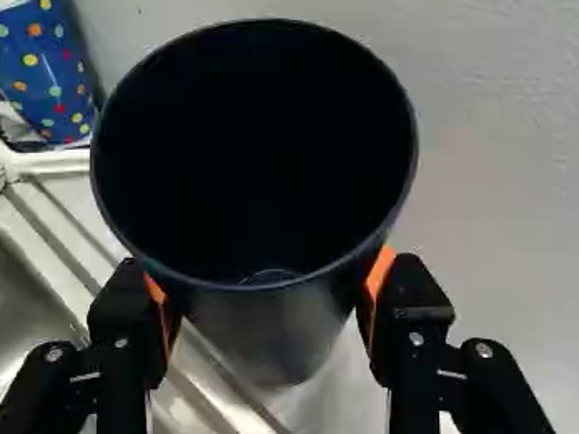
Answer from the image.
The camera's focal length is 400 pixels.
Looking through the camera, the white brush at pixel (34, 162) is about 12.5 inches away.
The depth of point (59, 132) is 13.8 inches.
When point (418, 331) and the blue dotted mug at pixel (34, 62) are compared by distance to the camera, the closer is point (418, 331).
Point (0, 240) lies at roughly 12.5 inches from the camera.
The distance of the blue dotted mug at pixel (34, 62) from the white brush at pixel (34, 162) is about 3.2 inches.
